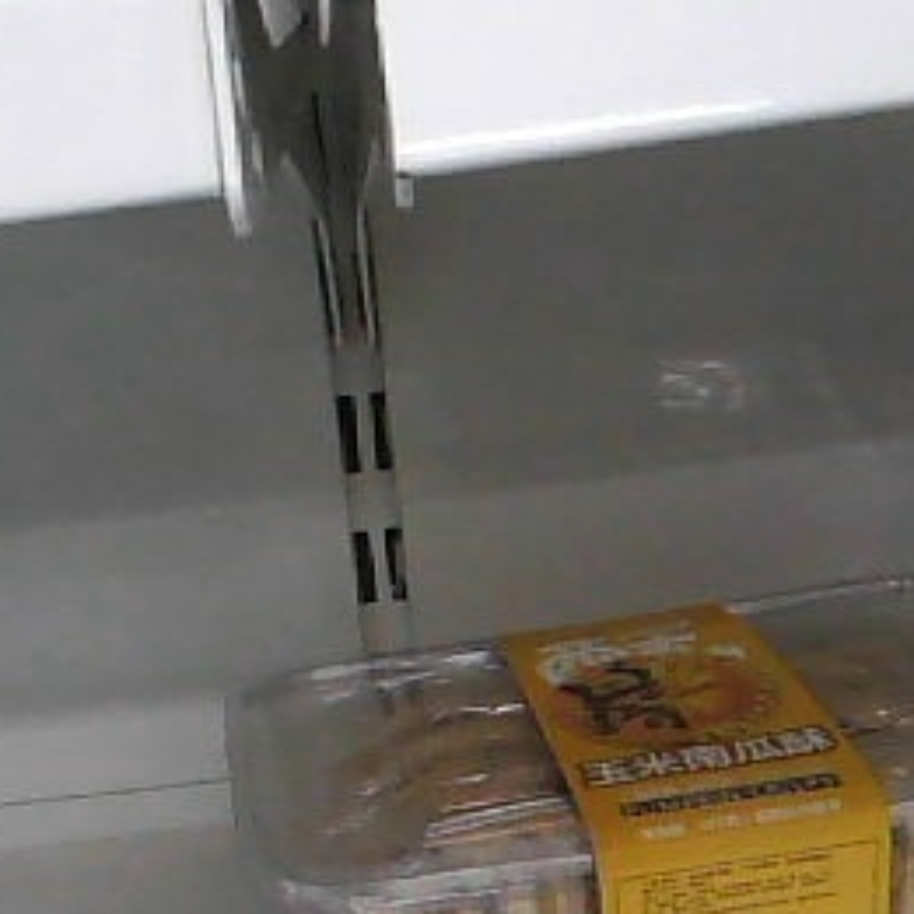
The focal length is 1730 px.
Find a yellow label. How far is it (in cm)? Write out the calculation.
Position in the image: (737, 814)
Endpoints: (598, 868), (884, 802)
Size in the image = √((884 − 598)² + (868 − 802)²) = 294 px
Real size ≈ 7.2 cm
Depth = focal length × real size ÷ size in the image = 1730 × 7.2 ÷ 294 = 42.4 cm
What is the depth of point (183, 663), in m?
0.636
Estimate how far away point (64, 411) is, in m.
0.596
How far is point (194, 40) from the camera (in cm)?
22.3
